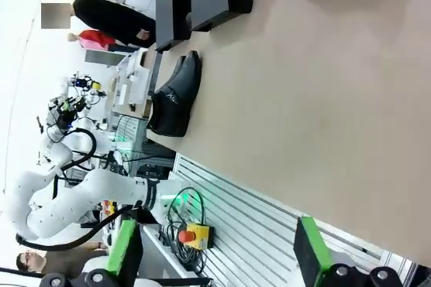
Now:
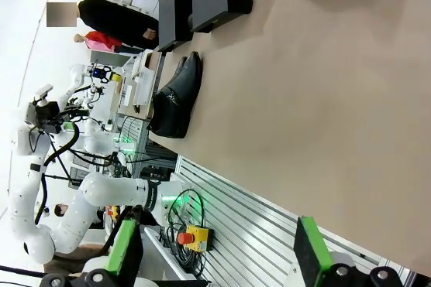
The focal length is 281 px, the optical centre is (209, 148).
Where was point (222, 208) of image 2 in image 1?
[222, 206]
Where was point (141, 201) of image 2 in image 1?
[142, 197]
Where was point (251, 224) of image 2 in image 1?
[252, 221]
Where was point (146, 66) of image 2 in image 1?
[142, 64]
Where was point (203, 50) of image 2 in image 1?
[202, 49]
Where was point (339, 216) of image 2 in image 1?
[343, 213]
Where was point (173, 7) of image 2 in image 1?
[171, 5]
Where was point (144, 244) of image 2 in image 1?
[144, 244]
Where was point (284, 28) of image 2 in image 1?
[285, 28]
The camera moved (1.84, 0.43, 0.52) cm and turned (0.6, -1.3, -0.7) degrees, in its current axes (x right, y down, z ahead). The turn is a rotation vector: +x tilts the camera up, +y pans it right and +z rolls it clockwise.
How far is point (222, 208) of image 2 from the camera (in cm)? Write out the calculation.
Match in image 1: (222, 206)
Lens distortion: small
With the camera's turn undone = (222, 206) rotated by (-0.6, 1.3, 0.7) degrees = (228, 209)
Parallax in x = 228 - 222 = 6 px, too small to triangulate
Depth by eye ~ 85.5 cm
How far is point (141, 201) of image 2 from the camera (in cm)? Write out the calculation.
Match in image 1: (142, 197)
Lens distortion: small
With the camera's turn undone = (142, 197) rotated by (-0.6, 1.3, 0.7) degrees = (148, 199)
Parallax in x = 148 - 141 = 7 px, too small to triangulate
Depth by eye ~ 104.3 cm
